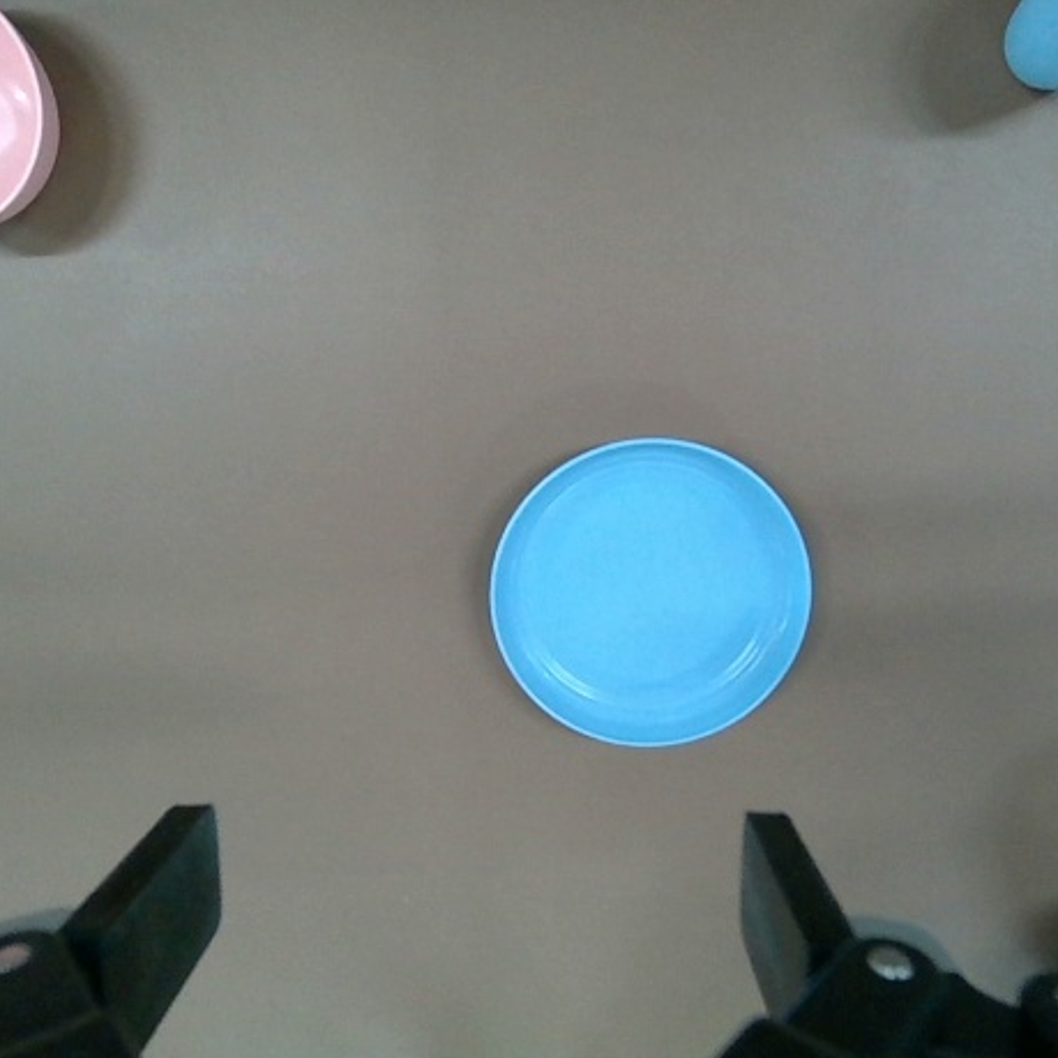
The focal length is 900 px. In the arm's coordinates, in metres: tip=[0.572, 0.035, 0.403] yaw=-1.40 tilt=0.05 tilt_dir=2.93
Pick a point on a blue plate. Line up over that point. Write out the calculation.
Blue plate: pixel (651, 584)
Where the gripper would land: (535, 502)
Offset right in the image ≈ 0.072 m
Offset up in the image ≈ -0.056 m
Image right, in the arm's axes = (cos(yaw), sin(yaw)) = (cos(-1.40), sin(-1.40)) = (0.170, -0.985)
Image up, in the arm's axes = (-sin(yaw), cos(yaw)) = (0.985, 0.170)
Move = offset right * image right + offset up * image up = 0.072 * (0.170, -0.985) + (-0.056) * (0.985, 0.170) = (-0.043, -0.080) m
New position = tip + move = (0.572, 0.035) + (-0.043, -0.080) = (0.529, -0.045) m
Length of the move = sqrt((-0.043)^2 + (-0.080)^2) = 0.091 m
Lined up before the move (within 0.02 m)? 0.091 >= 0.02, so no
